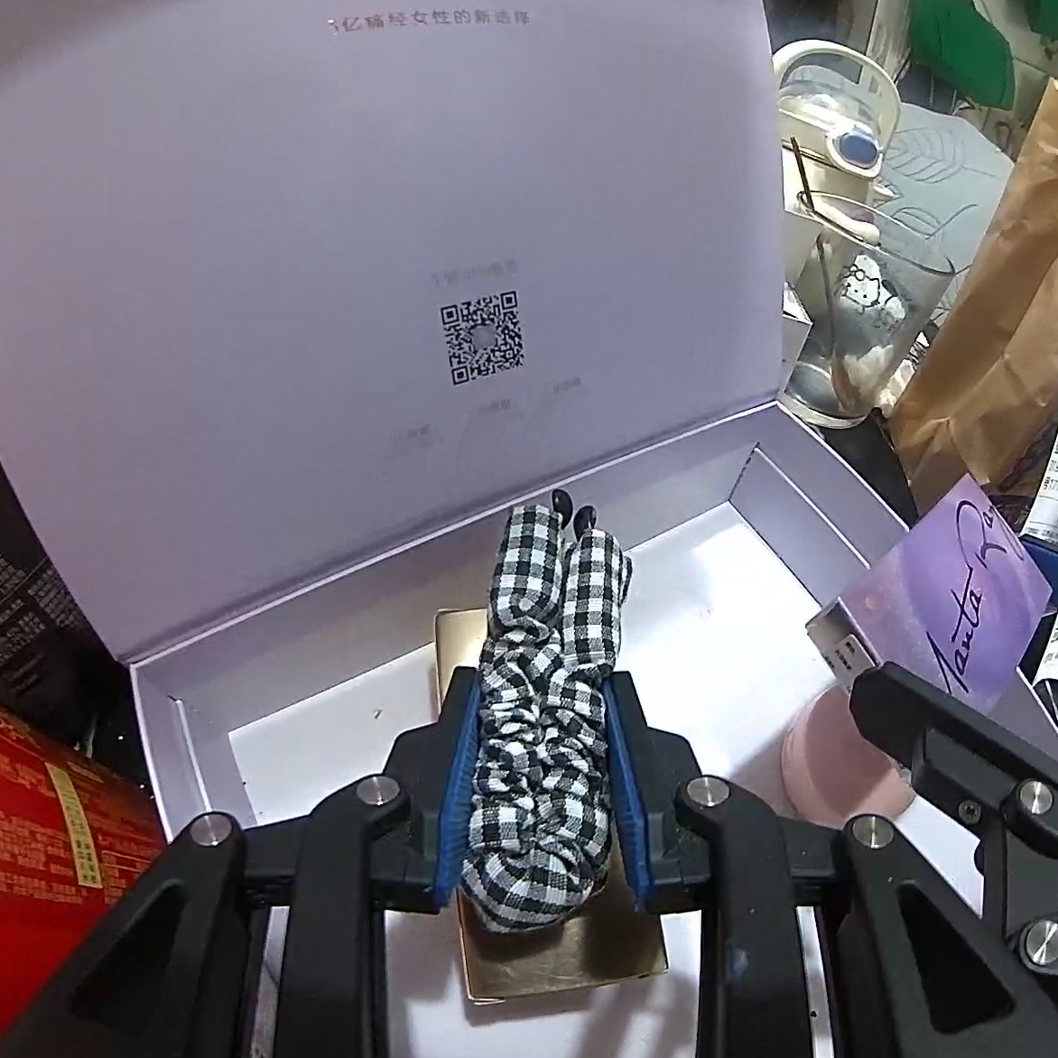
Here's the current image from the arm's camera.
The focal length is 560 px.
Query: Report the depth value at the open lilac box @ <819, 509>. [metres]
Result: Estimated at 0.181 m.
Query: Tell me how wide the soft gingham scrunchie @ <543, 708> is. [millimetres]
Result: Looks like 25 mm.
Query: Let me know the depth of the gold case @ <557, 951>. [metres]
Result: Its depth is about 0.095 m.
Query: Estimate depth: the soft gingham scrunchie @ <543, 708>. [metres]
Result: The soft gingham scrunchie @ <543, 708> sits about 0.105 m away.
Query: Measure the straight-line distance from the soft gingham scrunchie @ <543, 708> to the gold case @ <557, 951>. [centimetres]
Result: Roughly 5.6 cm.
